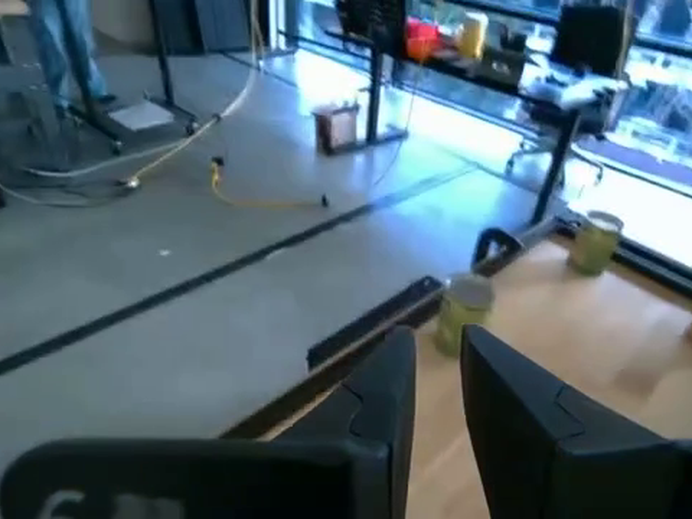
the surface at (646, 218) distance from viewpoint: 2.61 m
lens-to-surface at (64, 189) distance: 2.54 m
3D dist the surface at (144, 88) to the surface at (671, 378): 3.77 m
